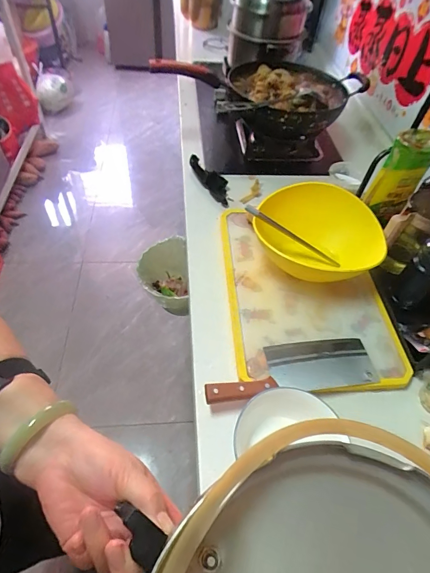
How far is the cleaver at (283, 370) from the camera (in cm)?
57.8
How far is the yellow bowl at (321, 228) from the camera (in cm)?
71.1
